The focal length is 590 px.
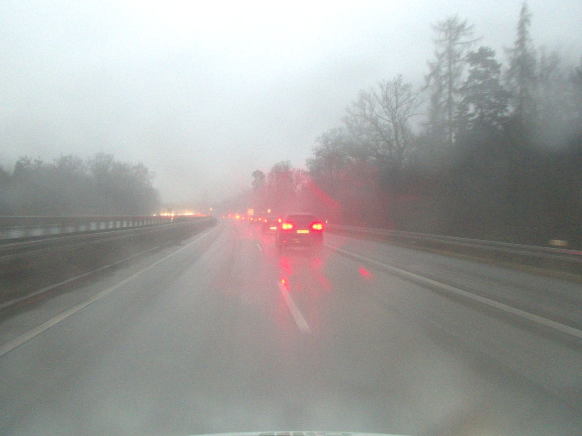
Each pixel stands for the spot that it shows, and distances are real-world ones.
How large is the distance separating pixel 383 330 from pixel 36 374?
438cm

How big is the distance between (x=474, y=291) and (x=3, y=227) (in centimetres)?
982

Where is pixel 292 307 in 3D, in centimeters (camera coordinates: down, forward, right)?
(141, 966, 2)

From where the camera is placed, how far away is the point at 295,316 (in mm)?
8630

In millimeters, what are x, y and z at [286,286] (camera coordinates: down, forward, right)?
(1421, 12762, -98)

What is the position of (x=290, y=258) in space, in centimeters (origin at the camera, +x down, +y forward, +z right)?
(153, 2343, -4)

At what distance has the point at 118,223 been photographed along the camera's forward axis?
22.5 m

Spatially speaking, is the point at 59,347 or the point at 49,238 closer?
the point at 59,347

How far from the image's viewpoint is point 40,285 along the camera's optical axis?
11020 mm

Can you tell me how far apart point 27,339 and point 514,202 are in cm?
2543

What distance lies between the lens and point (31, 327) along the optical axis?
7637 mm

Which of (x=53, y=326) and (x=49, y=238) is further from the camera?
(x=49, y=238)

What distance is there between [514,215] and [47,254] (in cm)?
2172

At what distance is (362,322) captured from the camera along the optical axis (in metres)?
8.35

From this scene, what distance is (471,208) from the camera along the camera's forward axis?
130 ft

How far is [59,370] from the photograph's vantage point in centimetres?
567

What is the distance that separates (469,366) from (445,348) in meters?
0.48

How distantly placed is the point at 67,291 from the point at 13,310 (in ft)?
8.23

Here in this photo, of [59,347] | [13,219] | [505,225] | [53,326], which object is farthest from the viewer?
[505,225]

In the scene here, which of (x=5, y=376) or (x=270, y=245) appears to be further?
(x=270, y=245)

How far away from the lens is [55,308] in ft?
29.0

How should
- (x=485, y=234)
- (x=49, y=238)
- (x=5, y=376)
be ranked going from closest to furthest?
(x=5, y=376), (x=49, y=238), (x=485, y=234)

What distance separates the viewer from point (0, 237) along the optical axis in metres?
11.9
